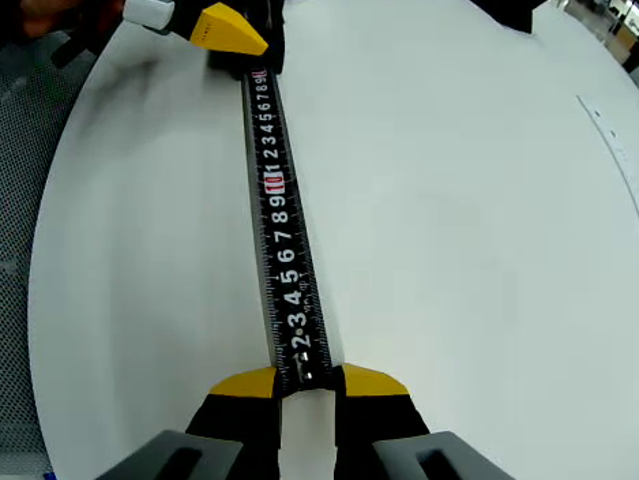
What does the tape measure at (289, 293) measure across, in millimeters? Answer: That'd be about 21 millimeters.
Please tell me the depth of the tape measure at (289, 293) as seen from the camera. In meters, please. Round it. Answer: I'd estimate 0.12 meters.
